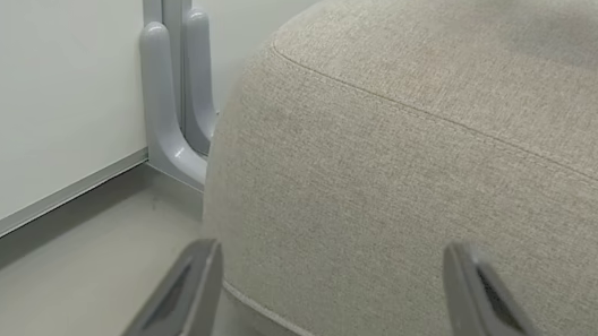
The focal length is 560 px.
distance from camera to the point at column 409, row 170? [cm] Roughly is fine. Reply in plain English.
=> Along the camera's viewing axis, the point at column 409, row 170 is 35 cm out.
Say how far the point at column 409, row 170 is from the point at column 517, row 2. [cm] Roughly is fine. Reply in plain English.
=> Going straight from the point at column 409, row 170 to the point at column 517, row 2 covers 20 cm.
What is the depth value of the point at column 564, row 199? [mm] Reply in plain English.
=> Relative to the camera, the point at column 564, row 199 sits at a depth of 317 mm.
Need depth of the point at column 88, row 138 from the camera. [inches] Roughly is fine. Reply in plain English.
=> From the viewpoint of this photo, the point at column 88, row 138 is 25 in away.
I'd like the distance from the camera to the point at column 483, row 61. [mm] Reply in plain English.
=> The point at column 483, row 61 appears at a camera distance of 380 mm.
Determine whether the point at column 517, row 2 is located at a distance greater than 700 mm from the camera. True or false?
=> false
